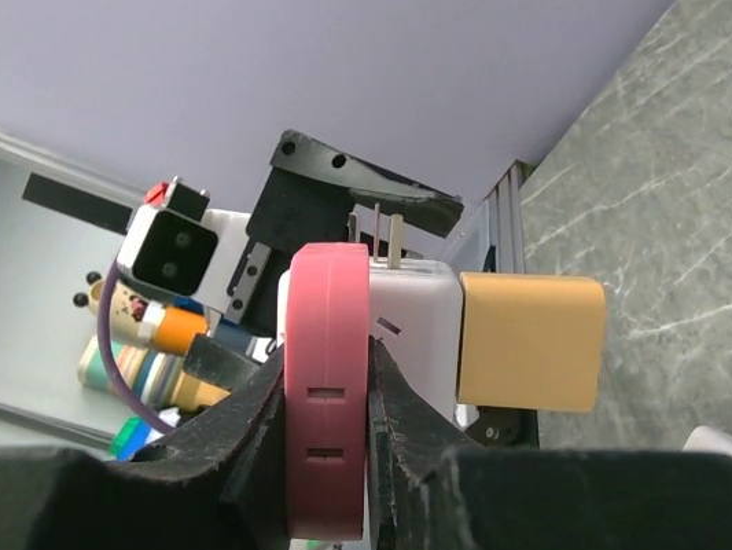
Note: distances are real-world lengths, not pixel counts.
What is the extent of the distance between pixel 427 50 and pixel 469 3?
0.069 meters

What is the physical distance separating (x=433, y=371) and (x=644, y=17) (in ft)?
1.898

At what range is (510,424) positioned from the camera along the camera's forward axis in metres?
0.501

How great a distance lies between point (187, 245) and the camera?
11.67 inches

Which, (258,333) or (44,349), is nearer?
(258,333)

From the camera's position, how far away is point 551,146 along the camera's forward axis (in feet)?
2.328

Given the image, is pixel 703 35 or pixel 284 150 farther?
pixel 703 35

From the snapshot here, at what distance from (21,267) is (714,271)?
10.759 feet

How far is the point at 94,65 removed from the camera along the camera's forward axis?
0.713m

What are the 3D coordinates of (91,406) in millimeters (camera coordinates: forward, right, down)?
(2653, -1380, 658)

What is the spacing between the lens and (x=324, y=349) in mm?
107

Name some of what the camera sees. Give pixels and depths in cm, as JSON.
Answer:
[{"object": "pink plug", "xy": [326, 367], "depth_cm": 10.7}]

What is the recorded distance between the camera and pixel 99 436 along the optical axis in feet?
8.522

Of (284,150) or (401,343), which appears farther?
(284,150)

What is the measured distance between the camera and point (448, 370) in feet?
0.575

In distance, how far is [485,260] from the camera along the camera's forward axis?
2.316 feet

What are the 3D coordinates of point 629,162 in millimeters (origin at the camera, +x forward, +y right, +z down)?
(496, 240, -102)

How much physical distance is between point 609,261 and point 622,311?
0.057 m
